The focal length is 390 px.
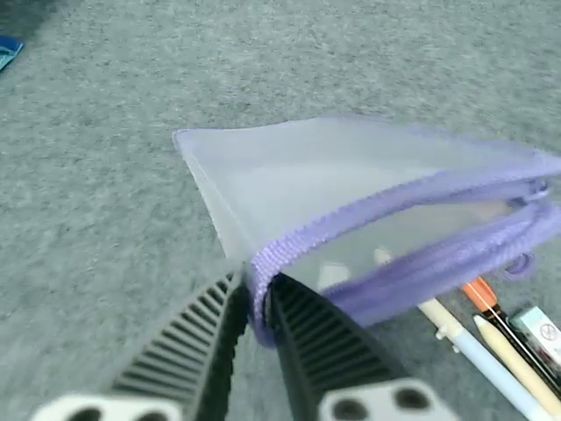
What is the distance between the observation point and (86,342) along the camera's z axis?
249 mm

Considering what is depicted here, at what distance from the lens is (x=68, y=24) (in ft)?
1.22

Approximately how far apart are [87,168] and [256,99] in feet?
0.48

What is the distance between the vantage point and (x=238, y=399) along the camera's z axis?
0.780ft

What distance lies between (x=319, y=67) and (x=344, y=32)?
0.171 feet

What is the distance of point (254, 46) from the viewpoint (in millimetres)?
364

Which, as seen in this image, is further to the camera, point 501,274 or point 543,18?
point 543,18

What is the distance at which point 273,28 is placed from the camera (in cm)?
37.5

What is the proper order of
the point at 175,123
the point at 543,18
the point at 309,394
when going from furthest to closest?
the point at 543,18
the point at 175,123
the point at 309,394

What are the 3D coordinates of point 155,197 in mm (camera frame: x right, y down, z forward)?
(-91, -10, 294)

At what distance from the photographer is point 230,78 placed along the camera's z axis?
346 mm

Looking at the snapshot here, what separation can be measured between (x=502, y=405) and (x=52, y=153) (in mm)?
358

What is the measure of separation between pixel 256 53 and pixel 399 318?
25.5 centimetres

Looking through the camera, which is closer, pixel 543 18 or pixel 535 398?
pixel 535 398

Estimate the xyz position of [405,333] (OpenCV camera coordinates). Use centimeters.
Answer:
(8.2, 7.9, 25.7)

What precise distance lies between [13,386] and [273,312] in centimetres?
21.7

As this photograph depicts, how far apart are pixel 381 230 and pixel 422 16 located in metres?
0.25

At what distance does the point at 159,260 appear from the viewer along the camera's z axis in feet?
0.90

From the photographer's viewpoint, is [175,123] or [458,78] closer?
[175,123]

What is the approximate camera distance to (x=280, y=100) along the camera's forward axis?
337 mm

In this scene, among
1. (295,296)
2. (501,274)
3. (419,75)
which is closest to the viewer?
(295,296)

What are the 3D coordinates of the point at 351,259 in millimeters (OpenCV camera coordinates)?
(48, 32, 260)

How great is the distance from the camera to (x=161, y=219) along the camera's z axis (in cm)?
28.6
